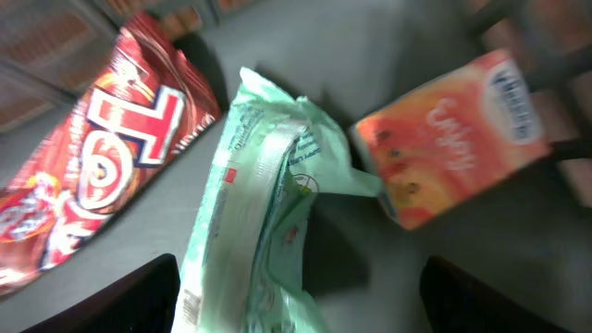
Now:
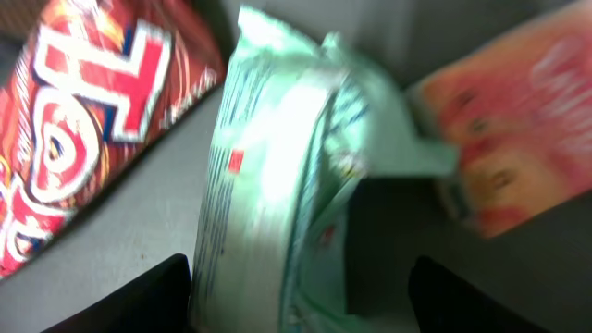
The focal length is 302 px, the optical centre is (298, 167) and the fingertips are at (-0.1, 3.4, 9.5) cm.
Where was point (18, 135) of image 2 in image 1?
[67, 161]
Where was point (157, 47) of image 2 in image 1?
[175, 101]
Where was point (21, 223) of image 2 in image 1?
[70, 225]
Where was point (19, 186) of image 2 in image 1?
[69, 198]
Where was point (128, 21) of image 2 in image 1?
[156, 85]
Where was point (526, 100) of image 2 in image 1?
[425, 135]
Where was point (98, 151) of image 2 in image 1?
[131, 172]
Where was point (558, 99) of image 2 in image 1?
[445, 134]
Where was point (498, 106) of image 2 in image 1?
[407, 140]
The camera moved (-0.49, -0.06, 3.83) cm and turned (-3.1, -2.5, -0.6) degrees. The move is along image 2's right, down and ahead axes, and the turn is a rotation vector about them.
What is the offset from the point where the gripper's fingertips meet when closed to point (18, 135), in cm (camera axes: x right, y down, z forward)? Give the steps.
Same point in image 1: (67, 161)
Lens distortion: small
Corrected for the turn = (67, 161) rotated by (3.1, 2.5, 0.6) degrees = (87, 143)
Disparity in x = 87 - 18 = 69 px
Pixels from centre = 87 - 298 = -211 px
Depth = (focal length · move right - pixels from centre · move ahead) / disparity = (302 · (-0.49) - (-211) · 3.83) / 69 = (-147.98 - (-808.13)) / 69 = 660.15 / 69 = 9.6 cm
Right of the camera = (x - centre x) · depth / focal length = (18 - 298) · 9.6 / 302 = -8.9 cm
Down from the camera = (y - centre y) · depth / focal length = (135 - 167) · 9.6 / 302 = -1.0 cm
Offset = (right, down, depth) - fingertips = (-8.9, -1.0, 9.6) - (-0.1, 3.4, 9.5) = (-8.8, -4.4, 0.1) cm
Would closing now pinch that exact spot? no
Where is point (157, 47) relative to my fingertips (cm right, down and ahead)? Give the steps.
Same point in image 1: (175, 101)
Lens distortion: small
Corrected for the turn = (175, 101) rotated by (3.1, 2.5, 0.6) degrees = (189, 84)
Disparity in y = 84 - 47 = 37 px
Pixels from centre = 84 - 167 = -83 px
Depth = (focal length · move down - pixels from centre · move ahead) / disparity = (302 · (-0.06) - (-83) · 3.83) / 37 = (-18.12 - (-317.89)) / 37 = 299.77 / 37 = 8.1 cm
Right of the camera = (x - centre x) · depth / focal length = (157 - 298) · 8.1 / 302 = -3.8 cm
Down from the camera = (y - centre y) · depth / focal length = (47 - 167) · 8.1 / 302 = -3.2 cm
Offset = (right, down, depth) - fingertips = (-3.8, -3.2, 8.1) - (-0.1, 3.4, 9.5) = (-3.7, -6.6, -1.4) cm
Would closing now pinch that exact spot? no
